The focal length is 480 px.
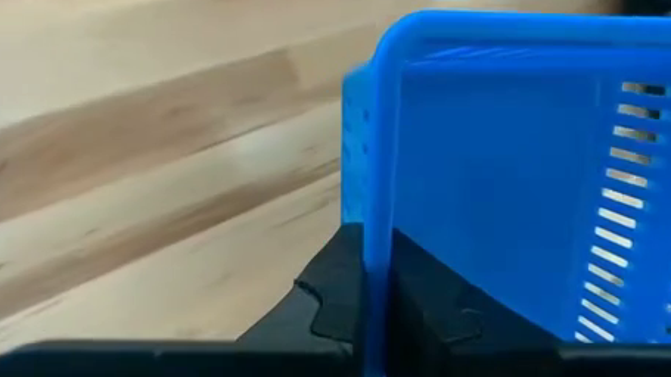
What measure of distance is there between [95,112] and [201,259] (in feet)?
0.33

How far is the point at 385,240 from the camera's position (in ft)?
0.28

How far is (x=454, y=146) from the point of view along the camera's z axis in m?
0.17

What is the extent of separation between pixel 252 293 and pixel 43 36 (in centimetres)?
18.3

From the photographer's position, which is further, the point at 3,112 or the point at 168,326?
the point at 168,326

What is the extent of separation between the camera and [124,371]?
35mm

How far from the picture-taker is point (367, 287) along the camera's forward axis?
0.264 ft

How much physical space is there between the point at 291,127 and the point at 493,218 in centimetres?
15.8

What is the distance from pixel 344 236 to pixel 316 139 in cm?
22.2

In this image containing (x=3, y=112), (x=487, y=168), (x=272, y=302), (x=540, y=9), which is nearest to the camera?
(x=487, y=168)

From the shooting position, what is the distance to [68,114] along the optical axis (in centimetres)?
24.2

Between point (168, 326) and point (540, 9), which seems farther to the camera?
point (540, 9)

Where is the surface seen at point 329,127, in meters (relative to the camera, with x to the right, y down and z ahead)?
(-0.004, -0.041, 0.320)

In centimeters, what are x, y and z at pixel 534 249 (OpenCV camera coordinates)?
(7.9, 2.4, 19.1)

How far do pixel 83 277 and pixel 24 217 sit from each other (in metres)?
0.04

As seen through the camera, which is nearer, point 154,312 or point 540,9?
point 154,312

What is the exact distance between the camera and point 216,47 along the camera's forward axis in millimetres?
279

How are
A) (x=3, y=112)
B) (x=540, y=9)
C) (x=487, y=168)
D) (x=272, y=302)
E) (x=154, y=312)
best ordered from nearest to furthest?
1. (x=487, y=168)
2. (x=3, y=112)
3. (x=154, y=312)
4. (x=272, y=302)
5. (x=540, y=9)

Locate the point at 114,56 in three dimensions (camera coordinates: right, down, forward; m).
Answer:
(-0.119, -0.071, 0.251)

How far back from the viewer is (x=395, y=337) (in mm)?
83

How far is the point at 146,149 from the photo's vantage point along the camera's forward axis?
0.860 ft

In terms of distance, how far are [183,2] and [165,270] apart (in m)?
0.15

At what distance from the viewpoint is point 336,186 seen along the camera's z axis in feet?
1.06
